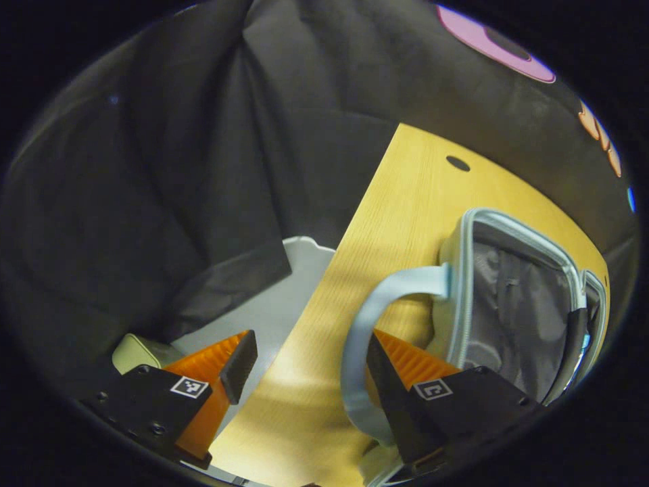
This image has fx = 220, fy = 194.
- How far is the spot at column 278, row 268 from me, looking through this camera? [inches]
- around 30.5 in
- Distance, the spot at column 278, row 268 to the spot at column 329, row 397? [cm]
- around 67.2 cm
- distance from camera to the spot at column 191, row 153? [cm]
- around 38.6 cm
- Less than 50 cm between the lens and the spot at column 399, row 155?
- yes
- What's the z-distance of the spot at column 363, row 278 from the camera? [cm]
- around 18.9 cm
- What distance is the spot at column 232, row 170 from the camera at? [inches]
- around 19.4 in
